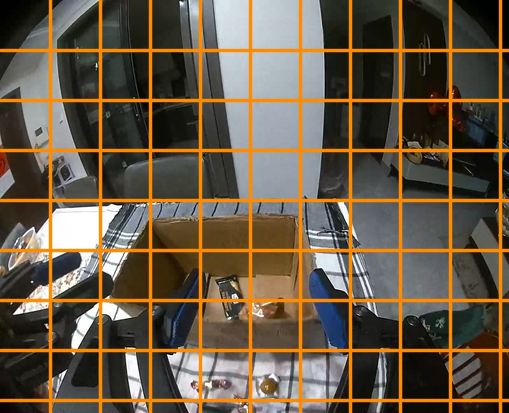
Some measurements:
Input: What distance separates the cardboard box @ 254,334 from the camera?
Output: 0.179 m.
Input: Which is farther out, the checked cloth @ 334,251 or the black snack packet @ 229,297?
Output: The checked cloth.
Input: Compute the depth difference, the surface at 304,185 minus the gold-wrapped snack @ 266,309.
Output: 1.125 m.
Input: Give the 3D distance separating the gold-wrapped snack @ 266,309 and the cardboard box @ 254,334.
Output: 0.094 m.
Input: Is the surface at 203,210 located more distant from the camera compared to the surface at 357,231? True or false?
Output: False.
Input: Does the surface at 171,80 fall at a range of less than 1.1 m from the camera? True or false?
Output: False.
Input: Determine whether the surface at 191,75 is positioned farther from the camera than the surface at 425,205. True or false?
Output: False.
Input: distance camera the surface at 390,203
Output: 1.602 m.
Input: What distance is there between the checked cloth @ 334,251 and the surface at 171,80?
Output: 3.787 m.
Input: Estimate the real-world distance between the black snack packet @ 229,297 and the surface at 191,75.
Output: 1.498 m.
